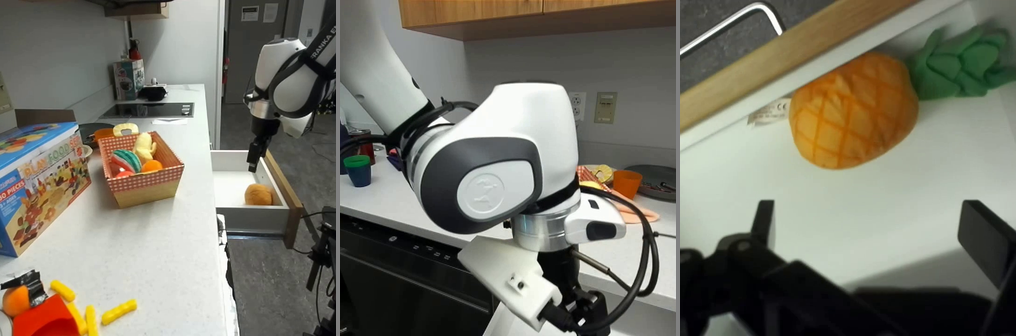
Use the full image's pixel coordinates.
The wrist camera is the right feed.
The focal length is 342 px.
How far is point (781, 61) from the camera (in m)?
0.19
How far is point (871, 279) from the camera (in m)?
0.39
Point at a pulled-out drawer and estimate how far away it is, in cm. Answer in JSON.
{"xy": [709, 191], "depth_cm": 36.6}
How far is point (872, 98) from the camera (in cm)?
23.4
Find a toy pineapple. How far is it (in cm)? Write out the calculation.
Location: (855, 112)
Opposite edges: (795, 145), (1005, 33)
Size in pixels = sqrt((1005 - 795)**2 + (145 - 33)**2) = 238 px
Actual size ~ 15.8 cm
Depth = focal length * actual size / size in pixels = 342 * 15.8 / 238 = 22.7 cm
